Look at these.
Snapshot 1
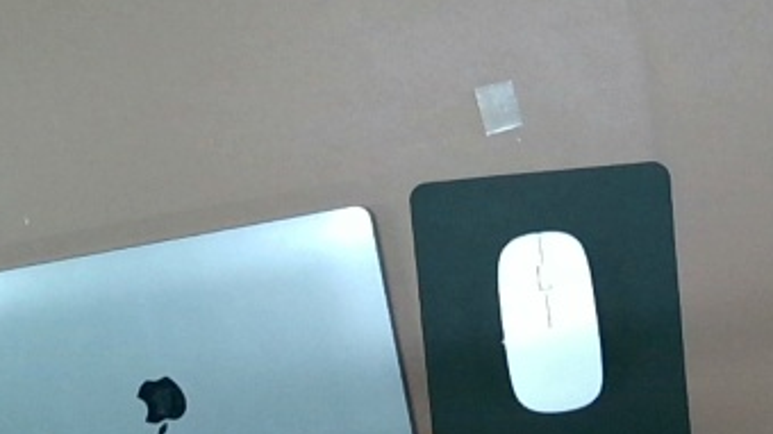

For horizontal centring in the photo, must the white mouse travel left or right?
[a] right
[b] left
b
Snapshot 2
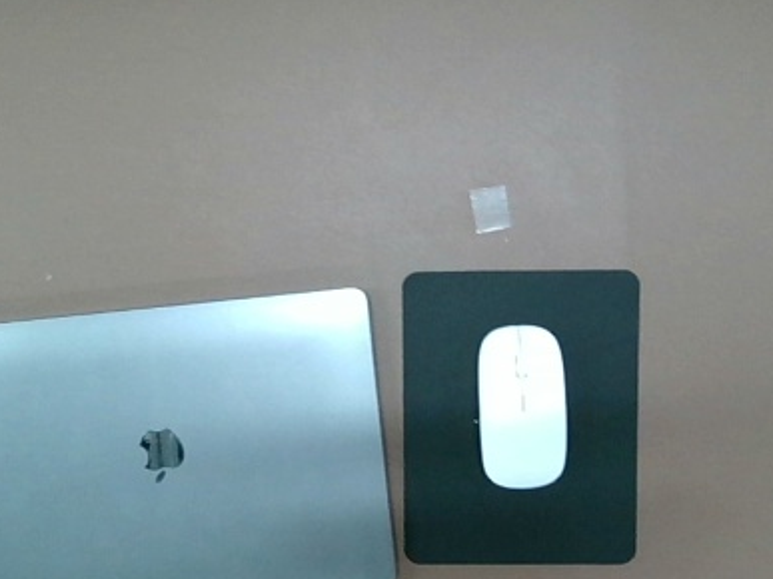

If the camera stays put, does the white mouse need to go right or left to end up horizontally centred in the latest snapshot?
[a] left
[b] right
a
